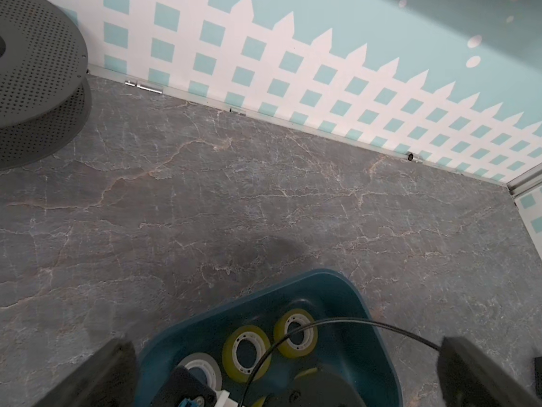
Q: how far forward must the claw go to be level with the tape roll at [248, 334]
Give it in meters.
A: 0.165 meters.
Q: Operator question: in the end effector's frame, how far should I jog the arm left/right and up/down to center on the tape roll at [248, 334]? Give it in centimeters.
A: 3.5 centimeters to the left; 19.7 centimeters down.
